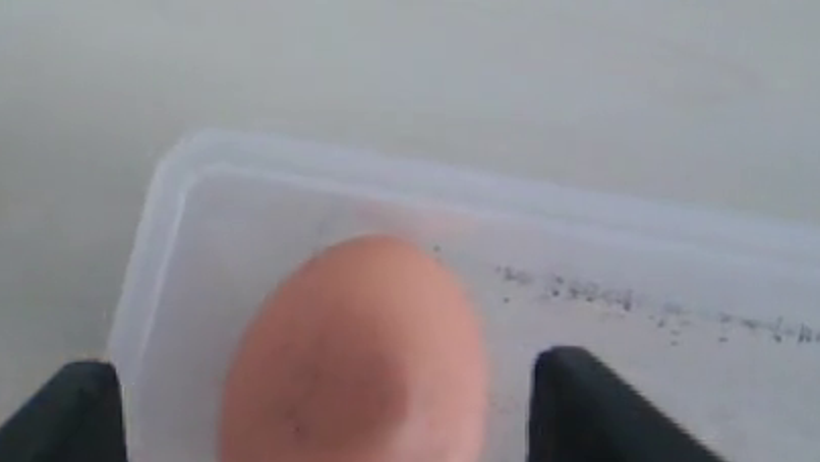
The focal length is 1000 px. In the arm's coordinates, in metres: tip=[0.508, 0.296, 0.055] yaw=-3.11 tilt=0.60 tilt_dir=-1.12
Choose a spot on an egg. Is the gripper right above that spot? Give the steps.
Egg: pixel (357, 414)
Going straight down, the gripper lands at: (369, 416)
Offset right in the image ≈ -0.002 m
Offset up in the image ≈ 0.000 m
Image right, in the arm's axes = (cos(yaw), sin(yaw)) = (cos(-3.11), sin(-3.11)) = (-1.000, -0.032)
Image up, in the arm's axes = (-sin(yaw), cos(yaw)) = (0.032, -1.000)
Move = offset right × image right + offset up × image up = -0.002 × (-1.000, -0.032) + 0.000 × (0.032, -1.000) = (0.002, 0.000) m
Target = tip + move = (0.508, 0.296) + (0.002, 0.000) = (0.510, 0.296) m
Length of the move = √(0.002² + 0.000²) = 0.002 m
Lined up (within 0.02 m)? 0.002 < 0.02, so yes
